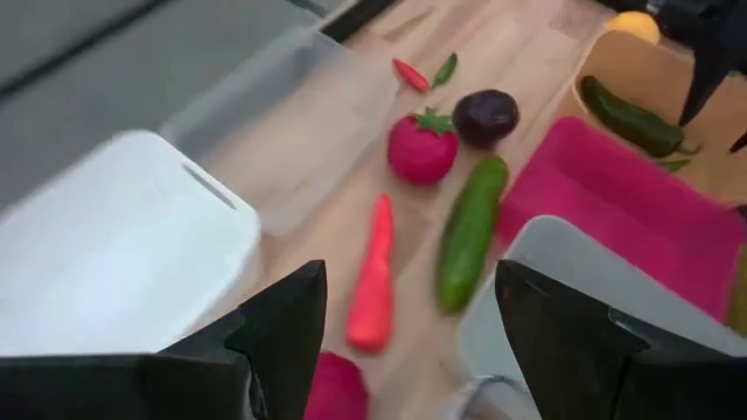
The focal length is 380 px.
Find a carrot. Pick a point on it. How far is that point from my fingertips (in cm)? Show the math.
Where the fingertips would meet: at (412, 280), depth ≈ 11.0 cm
Carrot: at (374, 277), depth ≈ 30.8 cm
Forward = object depth - fingertip depth = 30.8 - 11.0 = 19.8 cm
Right of the fingertips ≈ -1.3 cm
Down from the fingertips ≈ 3.2 cm
Straight-line distance = √(forward² + right² + down²) = √(19.8² + (-1.3)² + 3.2²) = 20.1 cm
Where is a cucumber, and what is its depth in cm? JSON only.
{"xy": [469, 231], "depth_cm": 32.5}
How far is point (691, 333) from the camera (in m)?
0.28
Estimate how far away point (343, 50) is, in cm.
37.2
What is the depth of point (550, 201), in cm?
39.3
